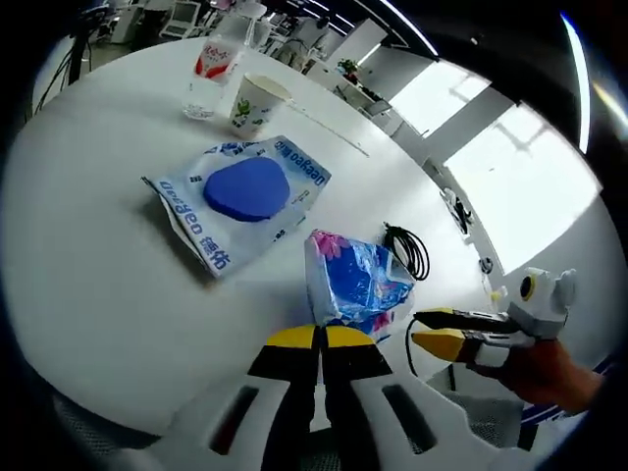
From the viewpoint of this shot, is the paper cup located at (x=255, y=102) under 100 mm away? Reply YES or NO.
NO.
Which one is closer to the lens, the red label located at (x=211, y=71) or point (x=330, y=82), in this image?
red label located at (x=211, y=71)
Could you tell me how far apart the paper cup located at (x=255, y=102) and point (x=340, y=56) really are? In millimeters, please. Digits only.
5827
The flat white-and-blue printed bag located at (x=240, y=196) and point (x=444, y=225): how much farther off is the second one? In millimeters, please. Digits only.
628
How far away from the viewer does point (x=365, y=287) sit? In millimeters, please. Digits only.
145
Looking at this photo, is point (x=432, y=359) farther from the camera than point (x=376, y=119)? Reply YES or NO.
NO.
